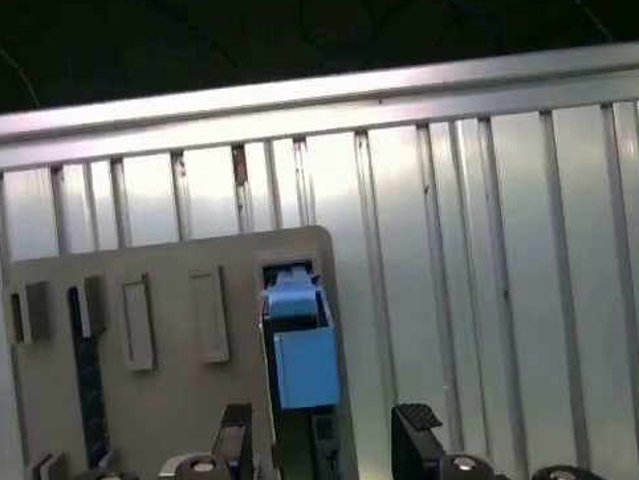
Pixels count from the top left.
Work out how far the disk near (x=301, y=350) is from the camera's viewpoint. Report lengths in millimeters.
181 mm.
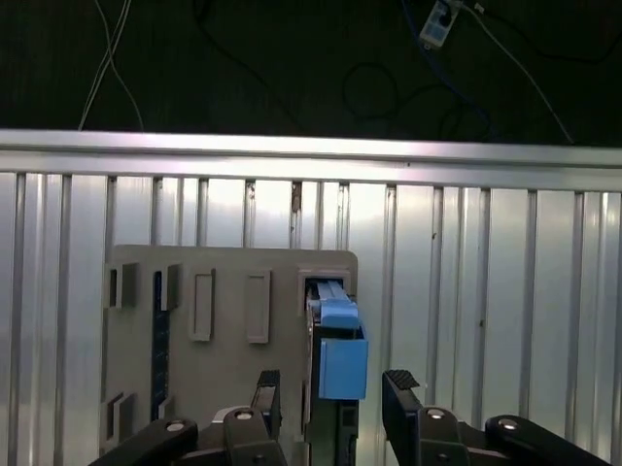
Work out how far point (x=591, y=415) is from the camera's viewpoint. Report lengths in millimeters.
322 mm.
